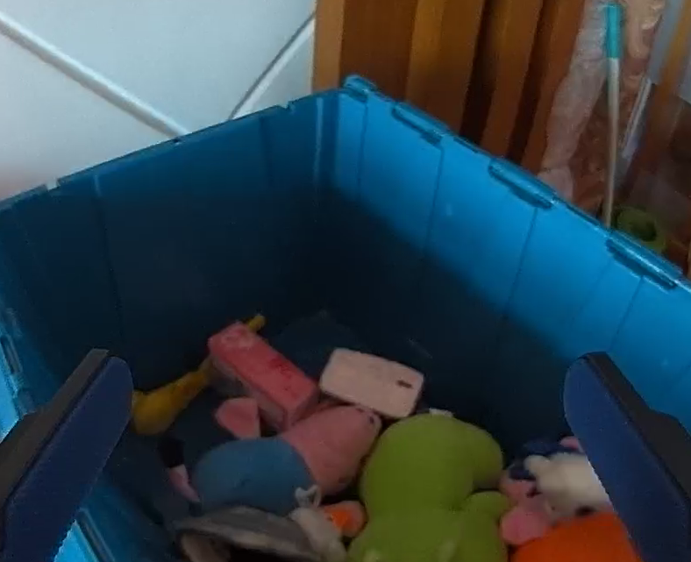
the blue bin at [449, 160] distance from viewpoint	18.6 in.
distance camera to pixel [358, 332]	26.6 in.
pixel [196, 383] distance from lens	22.8 in.
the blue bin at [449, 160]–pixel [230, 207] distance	8.6 in.
